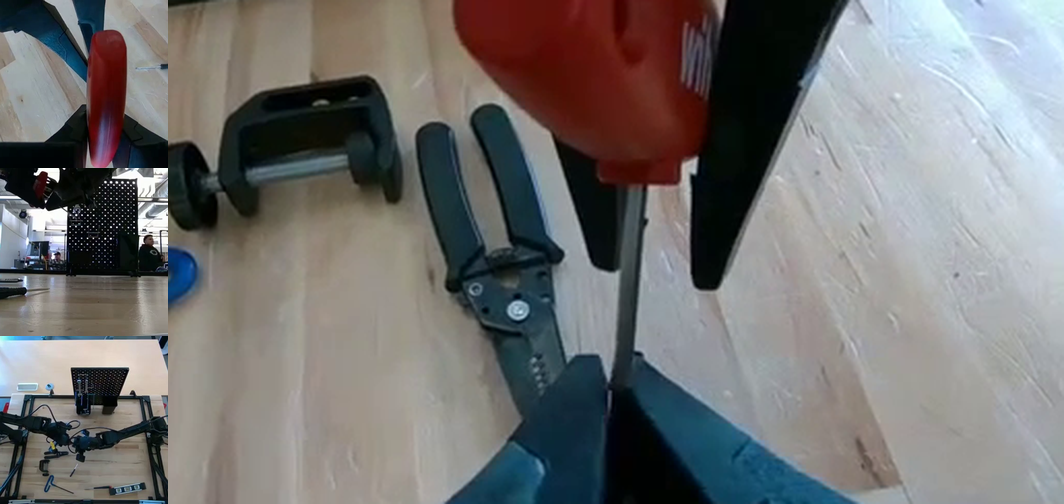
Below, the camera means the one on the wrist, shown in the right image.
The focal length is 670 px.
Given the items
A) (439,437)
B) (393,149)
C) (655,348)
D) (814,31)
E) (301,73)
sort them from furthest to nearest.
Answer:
1. (301,73)
2. (393,149)
3. (655,348)
4. (439,437)
5. (814,31)

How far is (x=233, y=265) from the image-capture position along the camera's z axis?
0.940ft

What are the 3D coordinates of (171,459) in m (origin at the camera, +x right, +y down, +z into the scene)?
(-0.173, 0.081, 0.240)

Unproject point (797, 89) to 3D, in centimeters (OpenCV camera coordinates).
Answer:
(2.2, -2.0, 8.7)

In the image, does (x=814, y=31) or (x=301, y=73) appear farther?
(x=301, y=73)

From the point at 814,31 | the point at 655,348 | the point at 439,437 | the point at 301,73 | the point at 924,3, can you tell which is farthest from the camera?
the point at 924,3

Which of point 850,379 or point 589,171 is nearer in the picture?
point 589,171

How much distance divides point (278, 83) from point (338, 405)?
0.193 meters

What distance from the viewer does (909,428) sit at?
261 mm

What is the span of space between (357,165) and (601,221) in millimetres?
224

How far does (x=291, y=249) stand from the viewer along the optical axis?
0.959ft

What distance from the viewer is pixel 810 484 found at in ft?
0.218

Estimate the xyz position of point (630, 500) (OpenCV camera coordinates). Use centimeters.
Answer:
(0.2, 3.2, 8.7)

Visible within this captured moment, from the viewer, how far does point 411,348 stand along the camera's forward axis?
0.269 meters

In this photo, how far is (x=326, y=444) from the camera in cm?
24.7

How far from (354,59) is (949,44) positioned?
0.318 meters

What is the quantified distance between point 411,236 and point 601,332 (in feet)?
0.322

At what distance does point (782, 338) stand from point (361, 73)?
0.835 feet

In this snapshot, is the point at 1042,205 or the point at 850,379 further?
the point at 1042,205

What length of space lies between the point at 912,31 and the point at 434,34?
259 mm

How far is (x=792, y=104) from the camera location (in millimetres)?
88

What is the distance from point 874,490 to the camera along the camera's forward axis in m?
0.248

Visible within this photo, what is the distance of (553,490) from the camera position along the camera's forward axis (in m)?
0.062
